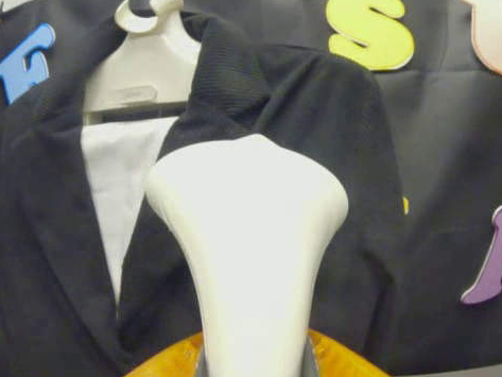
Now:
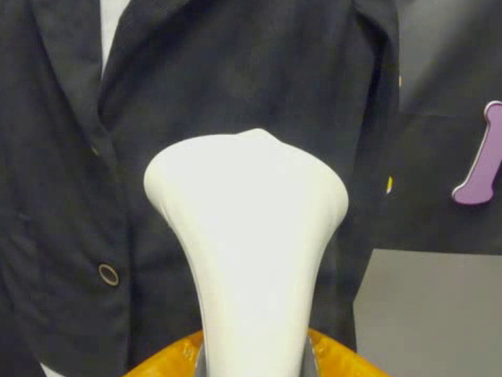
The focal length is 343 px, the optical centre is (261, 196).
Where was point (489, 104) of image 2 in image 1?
[498, 209]
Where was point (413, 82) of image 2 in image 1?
[420, 203]
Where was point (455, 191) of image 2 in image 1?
[464, 295]
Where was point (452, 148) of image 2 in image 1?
[461, 257]
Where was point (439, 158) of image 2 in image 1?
[448, 268]
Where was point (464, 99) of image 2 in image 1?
[473, 209]
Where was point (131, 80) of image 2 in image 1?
[146, 320]
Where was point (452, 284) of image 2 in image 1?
out of view
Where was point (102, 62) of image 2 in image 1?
[112, 293]
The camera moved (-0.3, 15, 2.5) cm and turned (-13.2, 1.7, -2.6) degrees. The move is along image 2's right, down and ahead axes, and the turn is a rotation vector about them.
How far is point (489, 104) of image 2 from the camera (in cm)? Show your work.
Match in image 1: (498, 209)
Lens distortion: too large to triangulate
Estimated depth ≈ 64.4 cm
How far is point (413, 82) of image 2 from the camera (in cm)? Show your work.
Match in image 1: (420, 203)
Lens distortion: too large to triangulate
Estimated depth ≈ 65.2 cm
